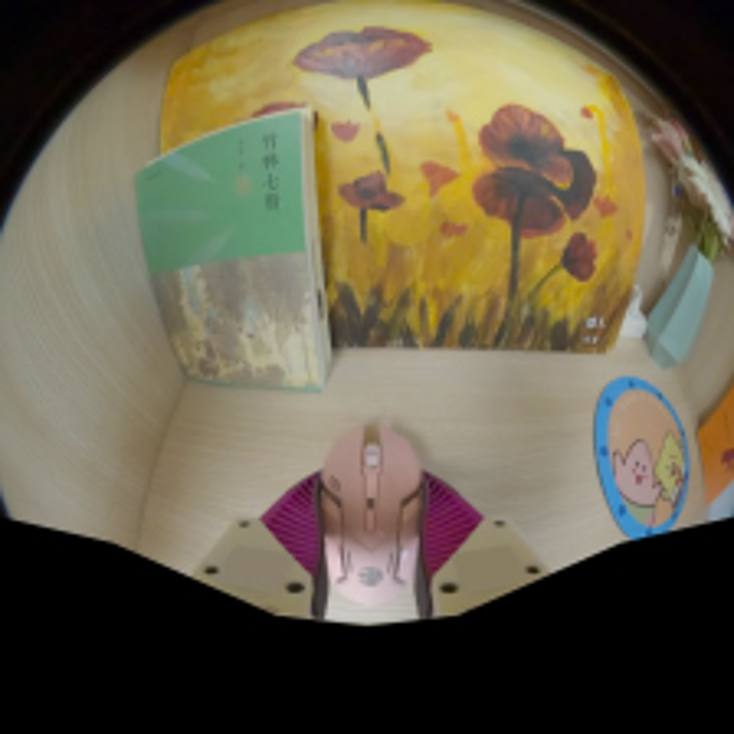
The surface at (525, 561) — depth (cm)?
6.7cm
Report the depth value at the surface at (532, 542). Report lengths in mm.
158mm
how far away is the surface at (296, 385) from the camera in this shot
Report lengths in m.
0.262m
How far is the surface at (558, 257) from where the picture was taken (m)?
0.202m
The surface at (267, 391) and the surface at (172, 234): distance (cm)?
17.5cm
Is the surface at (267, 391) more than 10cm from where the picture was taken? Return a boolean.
True
